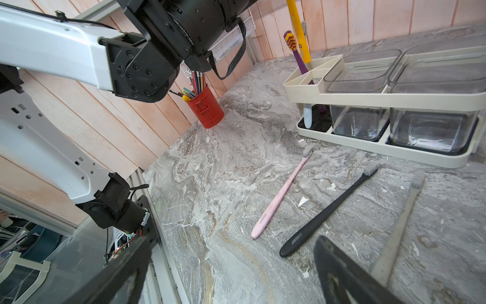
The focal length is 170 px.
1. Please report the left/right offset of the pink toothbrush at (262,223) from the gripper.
Just about 4.6cm right.
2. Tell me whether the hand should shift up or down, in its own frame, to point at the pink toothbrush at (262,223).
It's down.
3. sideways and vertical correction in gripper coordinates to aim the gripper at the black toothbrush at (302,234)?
Go 9.7cm right and 11.8cm down.
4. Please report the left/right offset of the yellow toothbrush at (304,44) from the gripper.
Just about 11.9cm right.
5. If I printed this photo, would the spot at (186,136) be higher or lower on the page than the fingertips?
The spot at (186,136) is higher in the photo.
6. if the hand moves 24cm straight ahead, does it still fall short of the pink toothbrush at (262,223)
No.
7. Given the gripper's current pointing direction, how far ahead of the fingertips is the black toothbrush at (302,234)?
Roughly 10.2cm ahead of the tips.
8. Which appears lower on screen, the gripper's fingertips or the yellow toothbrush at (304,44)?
The gripper's fingertips are lower in the picture.
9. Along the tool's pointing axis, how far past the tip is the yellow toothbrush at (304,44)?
27.1cm from the fingertips.
